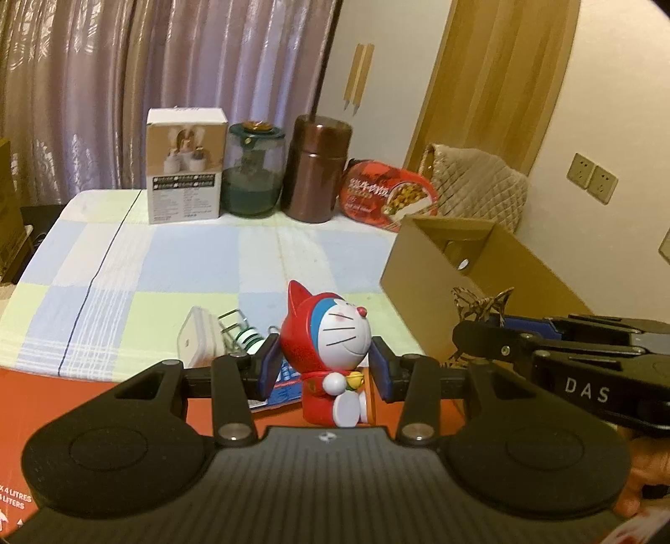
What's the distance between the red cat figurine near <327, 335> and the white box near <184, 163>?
43.7 cm

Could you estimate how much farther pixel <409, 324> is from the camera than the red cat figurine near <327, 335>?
29.5 cm

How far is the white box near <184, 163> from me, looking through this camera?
44.7 cm

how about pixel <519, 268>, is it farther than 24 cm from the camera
yes

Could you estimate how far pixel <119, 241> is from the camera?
42.8 cm

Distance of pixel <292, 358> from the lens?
13.8 cm

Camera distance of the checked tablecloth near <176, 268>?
41.7 cm

